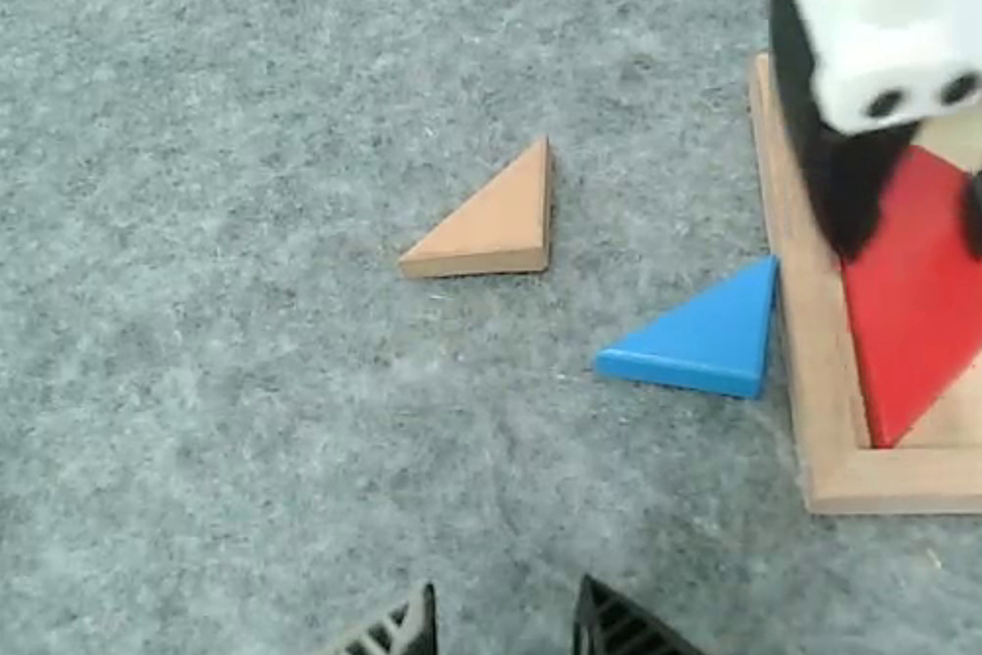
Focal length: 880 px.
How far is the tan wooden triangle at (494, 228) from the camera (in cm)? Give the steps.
Real span ≈ 2.4 cm
Endpoints: (469, 199), (533, 274)
Apparent span = √((533 - 469)² + (274 - 199)²) = 99 px
Distance from the camera = focal length · real span / apparent span = 880 · 2.4 / 99 = 21.3 cm
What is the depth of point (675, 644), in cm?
11.7
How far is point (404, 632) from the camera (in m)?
0.12
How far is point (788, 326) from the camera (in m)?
0.19
